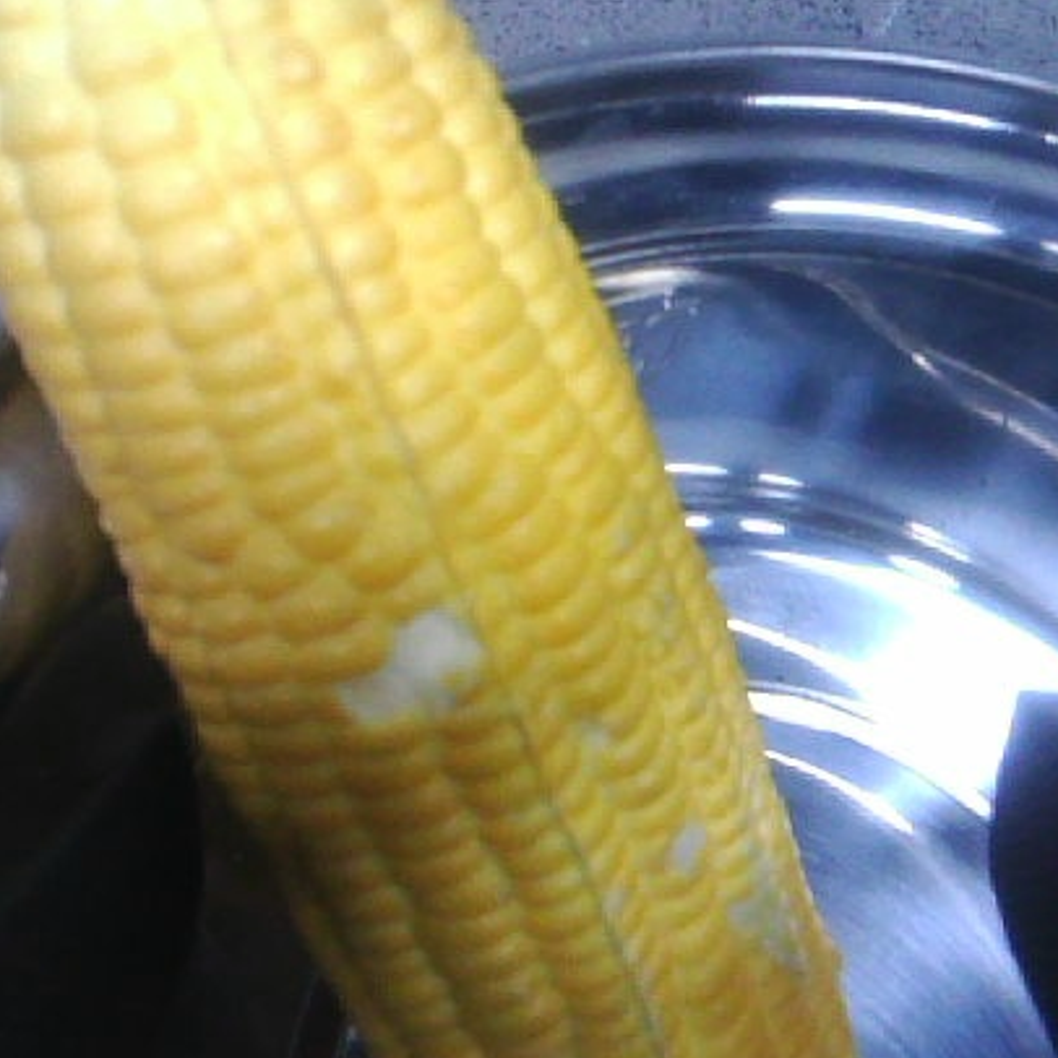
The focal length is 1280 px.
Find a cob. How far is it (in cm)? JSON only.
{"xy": [306, 319], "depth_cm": 8.6}
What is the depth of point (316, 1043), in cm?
16.4
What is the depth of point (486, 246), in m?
0.09
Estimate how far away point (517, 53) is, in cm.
30.6
